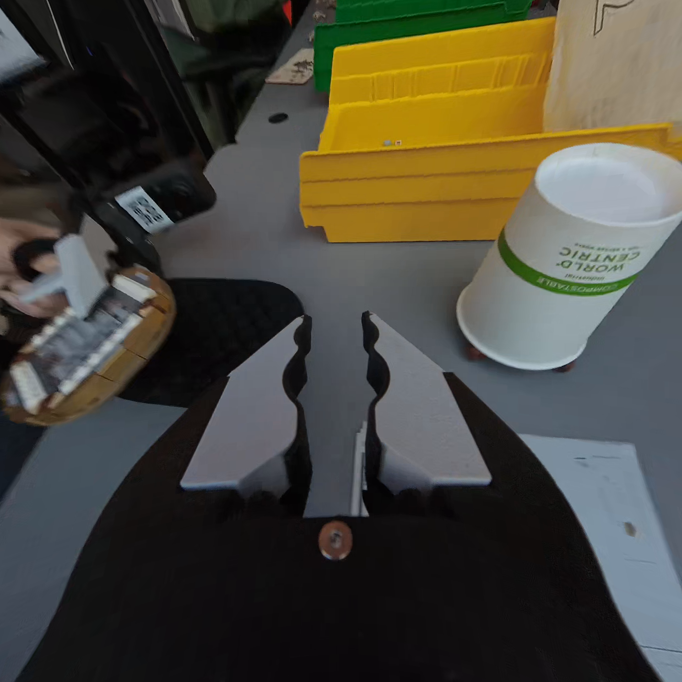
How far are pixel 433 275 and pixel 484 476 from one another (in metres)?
0.24

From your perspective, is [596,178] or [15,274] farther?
[15,274]

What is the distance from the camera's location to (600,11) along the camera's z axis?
22.3 cm

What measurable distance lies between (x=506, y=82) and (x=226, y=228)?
1.195 ft

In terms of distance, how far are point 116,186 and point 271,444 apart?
1.020 ft

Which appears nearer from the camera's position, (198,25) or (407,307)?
(407,307)

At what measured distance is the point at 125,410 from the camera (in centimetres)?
24.3

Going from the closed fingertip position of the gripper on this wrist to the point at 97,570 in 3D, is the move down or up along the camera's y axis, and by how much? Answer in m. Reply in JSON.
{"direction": "down", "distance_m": 0.053}

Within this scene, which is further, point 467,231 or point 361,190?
point 467,231

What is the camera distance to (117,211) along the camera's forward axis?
0.852 feet

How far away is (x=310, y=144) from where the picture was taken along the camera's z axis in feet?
1.42

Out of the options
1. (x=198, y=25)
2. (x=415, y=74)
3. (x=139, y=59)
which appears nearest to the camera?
(x=415, y=74)

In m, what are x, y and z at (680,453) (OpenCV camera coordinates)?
(0.216, 0.071, 0.182)

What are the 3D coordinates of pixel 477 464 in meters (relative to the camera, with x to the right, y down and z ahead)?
(0.032, 0.029, 0.067)

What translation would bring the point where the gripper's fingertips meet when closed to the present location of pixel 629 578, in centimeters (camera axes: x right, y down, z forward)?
(16.0, 14.3, 0.3)

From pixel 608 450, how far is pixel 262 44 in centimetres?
102.6

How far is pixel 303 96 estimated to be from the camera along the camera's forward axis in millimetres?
522

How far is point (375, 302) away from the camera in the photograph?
0.880 ft

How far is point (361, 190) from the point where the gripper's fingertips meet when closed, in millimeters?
151

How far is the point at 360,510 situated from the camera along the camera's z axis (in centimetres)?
18.7

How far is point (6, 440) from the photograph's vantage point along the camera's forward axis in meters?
0.24

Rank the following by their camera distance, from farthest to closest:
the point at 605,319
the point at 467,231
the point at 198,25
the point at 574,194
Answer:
the point at 198,25 → the point at 467,231 → the point at 605,319 → the point at 574,194

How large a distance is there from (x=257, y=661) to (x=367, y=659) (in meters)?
0.01

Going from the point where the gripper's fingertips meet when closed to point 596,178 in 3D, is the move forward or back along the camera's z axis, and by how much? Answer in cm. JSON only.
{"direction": "back", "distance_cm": 1.9}

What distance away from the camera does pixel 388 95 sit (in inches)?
13.68

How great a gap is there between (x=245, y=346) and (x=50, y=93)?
1.52m

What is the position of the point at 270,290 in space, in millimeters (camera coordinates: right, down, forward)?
(-65, -47, 266)
